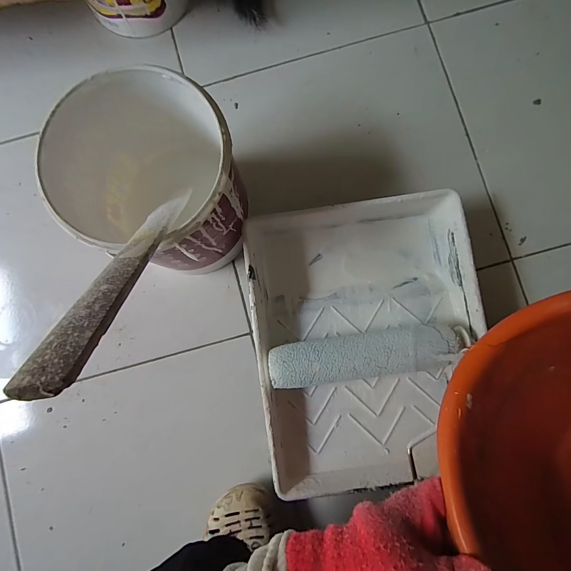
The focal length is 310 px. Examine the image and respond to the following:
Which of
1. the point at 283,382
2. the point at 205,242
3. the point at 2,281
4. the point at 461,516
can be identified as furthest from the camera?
the point at 2,281

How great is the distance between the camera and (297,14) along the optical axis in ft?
1.617

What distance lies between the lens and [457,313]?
16.09 inches

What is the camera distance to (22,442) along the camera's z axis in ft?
1.473

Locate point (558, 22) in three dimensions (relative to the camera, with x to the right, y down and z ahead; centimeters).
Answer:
(42.9, -41.2, 48.1)

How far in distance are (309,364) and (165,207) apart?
23.7cm

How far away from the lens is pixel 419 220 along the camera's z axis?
45.0 centimetres

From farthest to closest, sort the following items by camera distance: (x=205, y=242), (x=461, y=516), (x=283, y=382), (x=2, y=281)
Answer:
(x=2, y=281) > (x=283, y=382) > (x=205, y=242) > (x=461, y=516)

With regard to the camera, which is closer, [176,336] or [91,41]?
[176,336]

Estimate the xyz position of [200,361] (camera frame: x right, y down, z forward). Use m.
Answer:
(-0.127, 0.114, 0.457)

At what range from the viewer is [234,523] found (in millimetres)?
384

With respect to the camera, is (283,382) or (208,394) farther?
(208,394)

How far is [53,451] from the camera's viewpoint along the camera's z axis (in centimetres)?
44.7

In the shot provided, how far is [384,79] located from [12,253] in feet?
2.165

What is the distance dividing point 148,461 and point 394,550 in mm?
366

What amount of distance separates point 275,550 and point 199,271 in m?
0.335

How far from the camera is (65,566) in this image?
1.415 feet

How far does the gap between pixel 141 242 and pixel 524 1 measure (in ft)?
2.260

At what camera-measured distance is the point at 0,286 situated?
49.1 cm

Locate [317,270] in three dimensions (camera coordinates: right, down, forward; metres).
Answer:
(0.047, -0.022, 0.452)

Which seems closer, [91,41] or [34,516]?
[34,516]

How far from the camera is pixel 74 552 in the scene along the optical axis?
43.4 centimetres

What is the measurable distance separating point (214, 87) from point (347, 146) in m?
0.229
